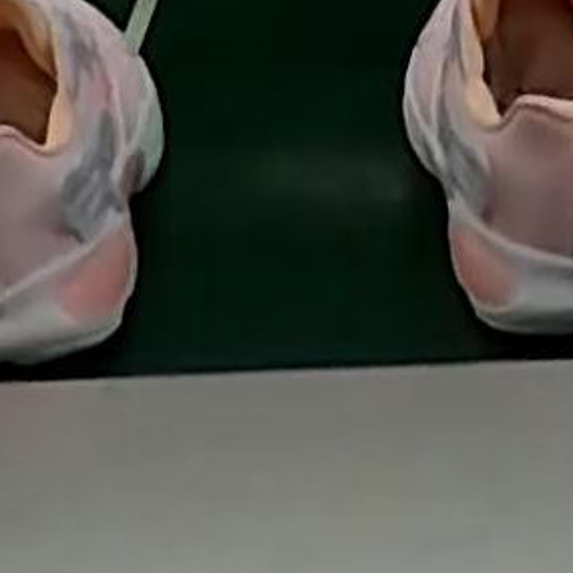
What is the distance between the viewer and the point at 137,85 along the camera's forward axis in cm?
61.8

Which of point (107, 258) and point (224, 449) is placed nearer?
point (224, 449)

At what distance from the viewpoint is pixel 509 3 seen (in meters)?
0.511

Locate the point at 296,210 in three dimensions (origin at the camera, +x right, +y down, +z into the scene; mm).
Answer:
(9, -67, 1260)

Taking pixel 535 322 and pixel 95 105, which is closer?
pixel 535 322

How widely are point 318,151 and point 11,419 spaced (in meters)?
0.765

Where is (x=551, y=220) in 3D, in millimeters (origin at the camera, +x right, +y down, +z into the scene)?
(87, -22, 466)

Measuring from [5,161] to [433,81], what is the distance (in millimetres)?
162

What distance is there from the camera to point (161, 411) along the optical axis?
1.551ft

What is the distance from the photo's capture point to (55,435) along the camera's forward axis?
1.575 feet

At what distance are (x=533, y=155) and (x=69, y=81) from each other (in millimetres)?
177

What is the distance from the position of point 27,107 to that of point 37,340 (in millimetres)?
99

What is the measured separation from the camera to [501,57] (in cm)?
52.6

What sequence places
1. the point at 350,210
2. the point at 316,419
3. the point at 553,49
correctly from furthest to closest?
the point at 350,210 > the point at 553,49 > the point at 316,419

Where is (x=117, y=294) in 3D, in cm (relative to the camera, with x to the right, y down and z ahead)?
(-6.2, 0.3, 53.6)

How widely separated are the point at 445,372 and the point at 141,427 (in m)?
0.101

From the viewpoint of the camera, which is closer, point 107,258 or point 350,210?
point 107,258

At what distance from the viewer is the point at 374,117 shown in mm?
1178

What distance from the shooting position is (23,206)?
0.492 m

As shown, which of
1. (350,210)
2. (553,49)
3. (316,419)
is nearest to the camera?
(316,419)

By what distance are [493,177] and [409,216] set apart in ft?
2.490

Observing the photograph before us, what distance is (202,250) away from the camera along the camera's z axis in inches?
51.22

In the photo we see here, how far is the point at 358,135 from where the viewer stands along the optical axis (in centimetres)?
119.9
